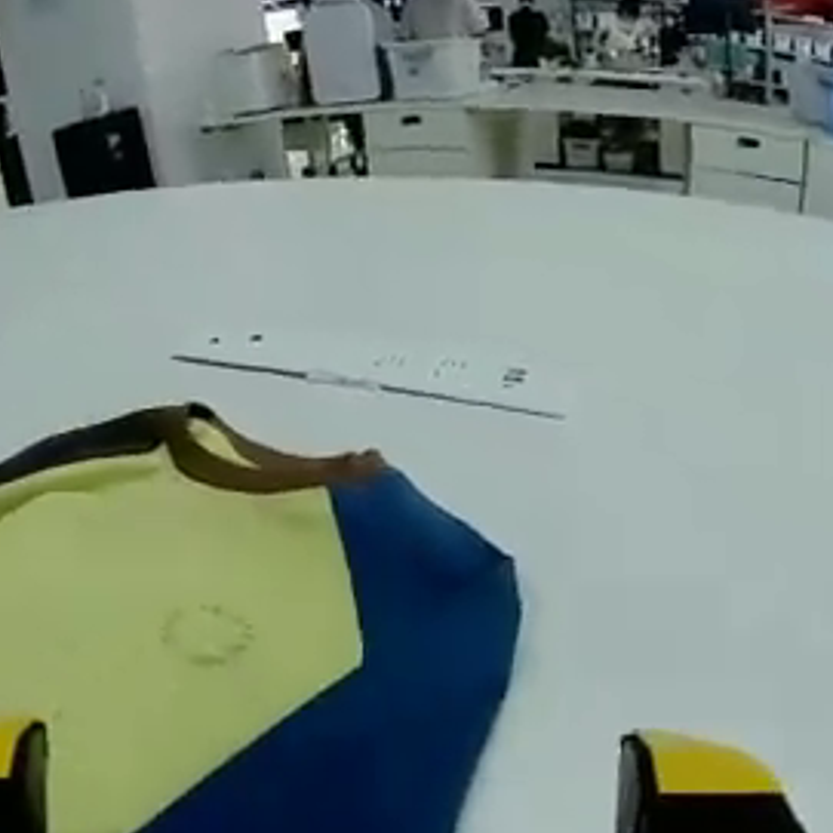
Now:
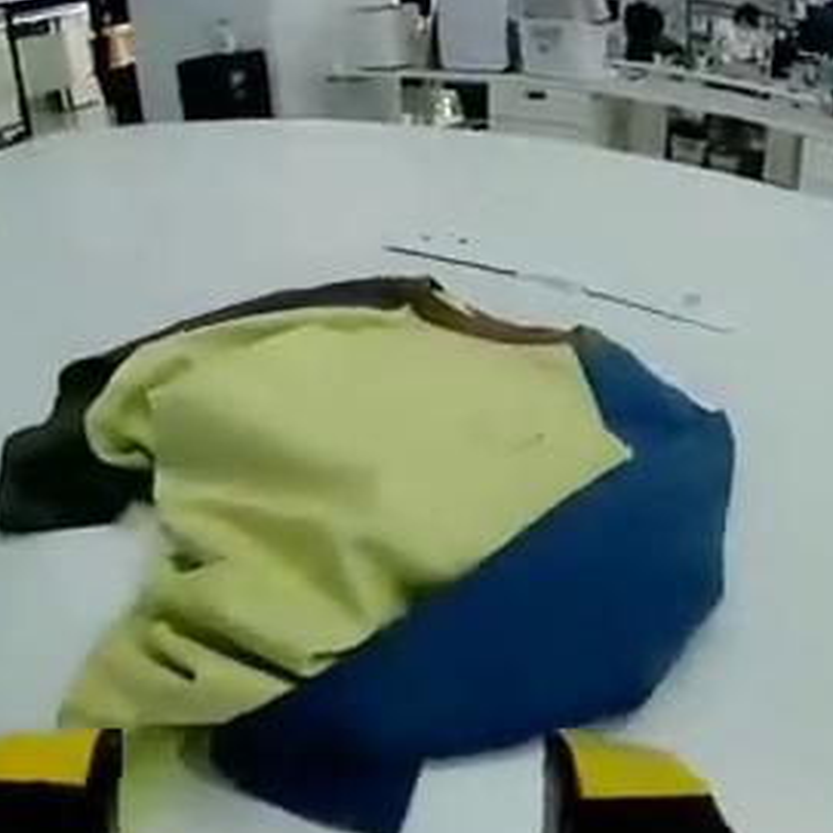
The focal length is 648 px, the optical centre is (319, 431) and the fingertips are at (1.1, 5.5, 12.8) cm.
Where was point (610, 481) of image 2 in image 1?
[331, 697]
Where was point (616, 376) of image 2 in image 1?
[381, 523]
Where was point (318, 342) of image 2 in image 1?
[59, 512]
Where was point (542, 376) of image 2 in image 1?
[288, 536]
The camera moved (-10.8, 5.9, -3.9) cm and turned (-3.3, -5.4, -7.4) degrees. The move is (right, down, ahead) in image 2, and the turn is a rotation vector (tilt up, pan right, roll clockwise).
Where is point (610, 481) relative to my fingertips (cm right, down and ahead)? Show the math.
In image 1: (331, 697)
Lens distortion: too large to triangulate
Depth by eye ~ 23.6 cm
Right of the camera ~ 11.4 cm
Down from the camera ~ 1.9 cm
From the fingertips = (right, down, depth) - fingertips = (11.4, 1.9, 23.6) - (1.1, 5.5, 12.8) = (10.3, -3.6, 10.8) cm
Between the fingers? no
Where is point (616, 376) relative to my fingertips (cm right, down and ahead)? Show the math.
In image 1: (381, 523)
Lens distortion: too large to triangulate
Depth by eye ~ 31.9 cm
Right of the camera ~ 15.8 cm
Down from the camera ~ -2.9 cm
From the fingertips = (right, down, depth) - fingertips = (15.8, -2.9, 31.9) - (1.1, 5.5, 12.8) = (14.7, -8.4, 19.1) cm
Between the fingers? no
